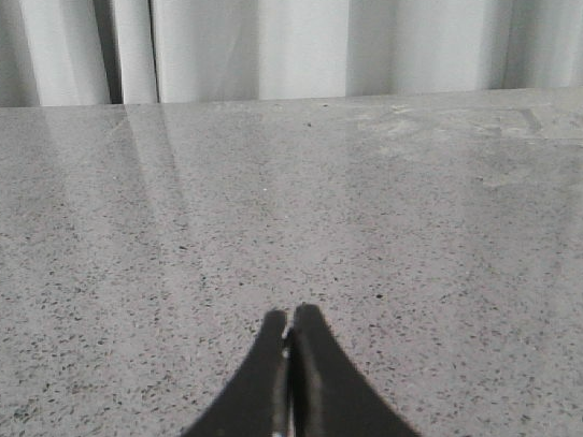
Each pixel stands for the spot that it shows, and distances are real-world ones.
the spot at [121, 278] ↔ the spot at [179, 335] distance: 6.6 cm
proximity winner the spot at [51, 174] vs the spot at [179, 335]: The spot at [179, 335]
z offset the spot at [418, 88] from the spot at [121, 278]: 35.6 cm
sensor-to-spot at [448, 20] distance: 61.5 cm
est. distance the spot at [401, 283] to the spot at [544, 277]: 7.6 cm
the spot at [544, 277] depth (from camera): 28.7 cm
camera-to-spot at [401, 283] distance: 28.7 cm
